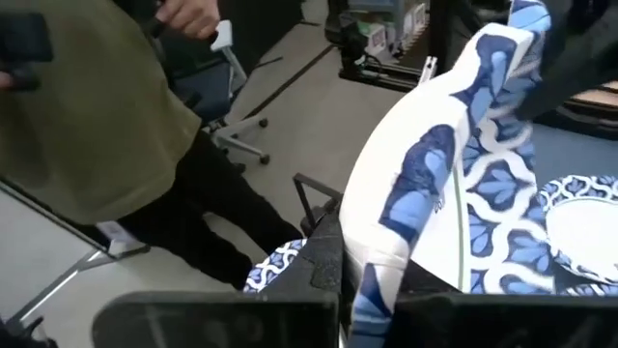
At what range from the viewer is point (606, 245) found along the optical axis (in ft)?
1.480

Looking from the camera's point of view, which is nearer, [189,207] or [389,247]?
[389,247]

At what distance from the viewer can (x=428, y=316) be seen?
0.135 ft

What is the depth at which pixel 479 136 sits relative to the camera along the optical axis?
0.568 feet

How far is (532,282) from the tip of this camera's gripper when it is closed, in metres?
0.141

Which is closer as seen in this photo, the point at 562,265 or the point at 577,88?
the point at 577,88

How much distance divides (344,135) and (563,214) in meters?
1.415

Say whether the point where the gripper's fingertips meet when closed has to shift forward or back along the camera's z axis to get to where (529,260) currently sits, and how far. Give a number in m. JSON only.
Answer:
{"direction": "forward", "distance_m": 0.069}

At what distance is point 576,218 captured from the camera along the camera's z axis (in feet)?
1.597

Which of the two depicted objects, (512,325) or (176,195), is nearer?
(512,325)

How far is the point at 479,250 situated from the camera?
0.594 feet

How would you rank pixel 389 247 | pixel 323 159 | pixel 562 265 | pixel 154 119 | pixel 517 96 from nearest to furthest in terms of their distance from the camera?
pixel 389 247
pixel 517 96
pixel 562 265
pixel 154 119
pixel 323 159

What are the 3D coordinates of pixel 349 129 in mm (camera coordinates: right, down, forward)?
(225, -287, 1895)

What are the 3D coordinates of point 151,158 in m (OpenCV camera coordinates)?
(-0.326, -0.036, 0.622)

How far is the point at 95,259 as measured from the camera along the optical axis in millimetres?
1496

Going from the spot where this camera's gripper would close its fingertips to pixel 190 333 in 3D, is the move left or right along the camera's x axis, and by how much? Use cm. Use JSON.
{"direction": "left", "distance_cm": 2.4}

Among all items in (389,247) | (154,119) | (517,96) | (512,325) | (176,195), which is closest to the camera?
(512,325)

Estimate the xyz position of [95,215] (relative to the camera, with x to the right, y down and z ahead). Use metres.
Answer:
(-0.432, 0.078, 0.609)

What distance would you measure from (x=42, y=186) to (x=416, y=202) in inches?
26.87

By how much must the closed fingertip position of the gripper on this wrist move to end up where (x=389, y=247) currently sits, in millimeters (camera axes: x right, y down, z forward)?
(6, -3, -44)

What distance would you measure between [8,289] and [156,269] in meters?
0.652

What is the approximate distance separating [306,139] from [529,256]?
69.59 inches

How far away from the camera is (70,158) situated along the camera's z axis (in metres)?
0.522

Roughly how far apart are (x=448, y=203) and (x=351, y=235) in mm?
113

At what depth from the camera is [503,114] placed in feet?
0.545

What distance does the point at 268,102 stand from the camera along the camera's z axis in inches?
90.80

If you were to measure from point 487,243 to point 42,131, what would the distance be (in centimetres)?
61.1
